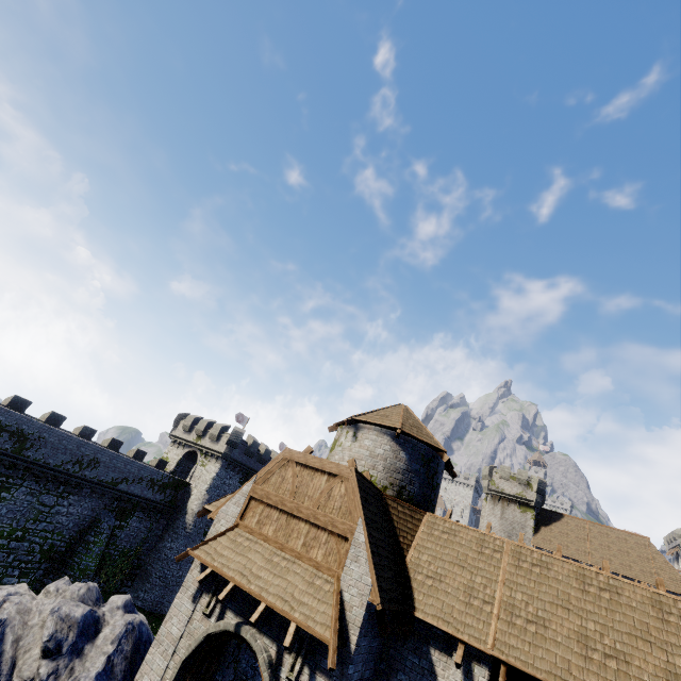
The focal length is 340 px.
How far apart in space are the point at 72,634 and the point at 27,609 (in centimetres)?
201

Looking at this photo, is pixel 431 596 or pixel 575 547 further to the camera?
pixel 575 547

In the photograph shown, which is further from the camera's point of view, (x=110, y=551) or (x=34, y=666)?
(x=110, y=551)

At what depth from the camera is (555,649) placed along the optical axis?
9.27 meters

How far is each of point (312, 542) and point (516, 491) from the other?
153ft

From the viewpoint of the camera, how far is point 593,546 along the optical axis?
137 ft

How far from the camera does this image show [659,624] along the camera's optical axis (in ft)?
31.0

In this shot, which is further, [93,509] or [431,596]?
[93,509]

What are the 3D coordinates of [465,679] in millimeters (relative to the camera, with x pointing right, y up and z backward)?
(3500, -9487, -9531)

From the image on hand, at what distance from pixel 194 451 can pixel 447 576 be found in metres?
35.8

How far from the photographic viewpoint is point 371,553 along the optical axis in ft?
32.7

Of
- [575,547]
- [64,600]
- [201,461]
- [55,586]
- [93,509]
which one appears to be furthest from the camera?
[575,547]

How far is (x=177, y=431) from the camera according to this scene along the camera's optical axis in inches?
1655

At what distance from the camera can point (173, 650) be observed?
34.1 ft

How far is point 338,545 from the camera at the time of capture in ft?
34.0

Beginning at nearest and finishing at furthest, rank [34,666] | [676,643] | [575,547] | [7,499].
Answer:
[676,643] < [34,666] < [7,499] < [575,547]

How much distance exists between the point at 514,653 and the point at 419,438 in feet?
24.0

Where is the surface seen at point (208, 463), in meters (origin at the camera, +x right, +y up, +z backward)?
(-14.64, -13.58, -37.62)

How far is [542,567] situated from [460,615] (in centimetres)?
331

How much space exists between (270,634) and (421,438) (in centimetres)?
884

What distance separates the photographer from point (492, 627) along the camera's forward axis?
9938 millimetres

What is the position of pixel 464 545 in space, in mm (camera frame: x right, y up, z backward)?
(4534, -7491, -12453)

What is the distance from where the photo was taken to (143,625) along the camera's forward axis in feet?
41.6
